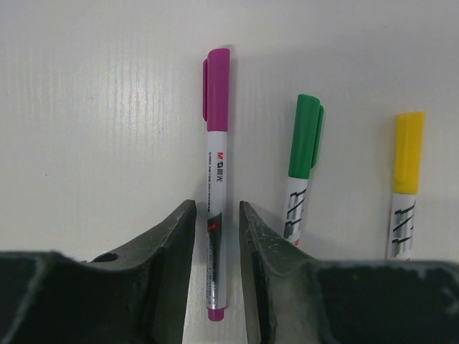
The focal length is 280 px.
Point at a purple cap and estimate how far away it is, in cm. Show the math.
Location: (216, 74)
Opposite edges: (214, 130), (216, 48)
Apparent size = √((216 − 214)² + (130 − 48)²) = 82 px
Real size ≈ 4.1 cm
Distance = focal length × real size / apparent size = 280 × 4.1 / 82 = 14.0 cm
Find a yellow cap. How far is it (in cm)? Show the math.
Location: (409, 123)
Opposite edges: (407, 193), (410, 113)
Apparent size = √((410 − 407)² + (193 − 113)²) = 80 px
Real size ≈ 4.0 cm
Distance = focal length × real size / apparent size = 280 × 4.0 / 80 = 14.0 cm
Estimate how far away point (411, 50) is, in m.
0.142
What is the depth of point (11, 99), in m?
0.161
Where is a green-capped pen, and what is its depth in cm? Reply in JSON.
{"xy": [310, 110], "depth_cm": 13.9}
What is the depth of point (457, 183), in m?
0.142
